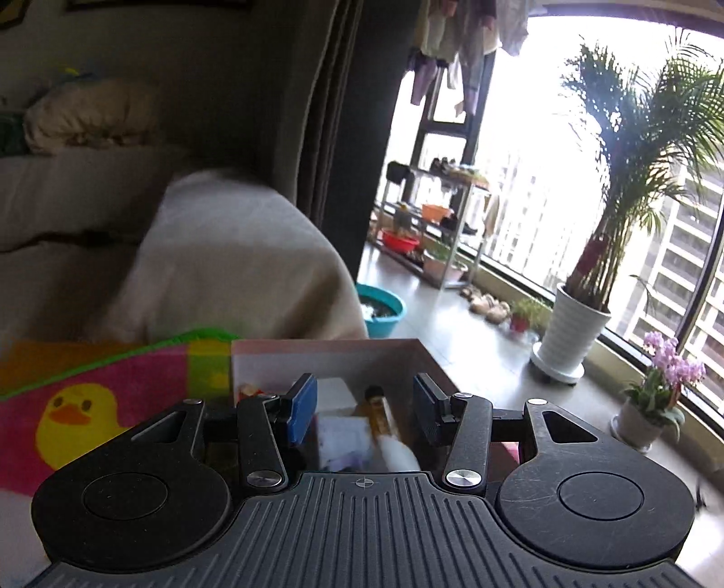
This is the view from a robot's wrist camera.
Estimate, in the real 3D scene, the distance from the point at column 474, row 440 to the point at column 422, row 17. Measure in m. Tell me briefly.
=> Just about 1.536 m.
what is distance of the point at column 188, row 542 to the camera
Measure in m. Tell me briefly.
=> The depth is 0.039 m.
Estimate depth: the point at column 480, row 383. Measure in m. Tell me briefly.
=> About 1.388 m.
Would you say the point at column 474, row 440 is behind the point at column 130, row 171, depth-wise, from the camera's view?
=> no
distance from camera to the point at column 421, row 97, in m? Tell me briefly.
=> Looks like 1.894 m.
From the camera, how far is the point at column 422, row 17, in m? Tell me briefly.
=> Roughly 1.019 m.
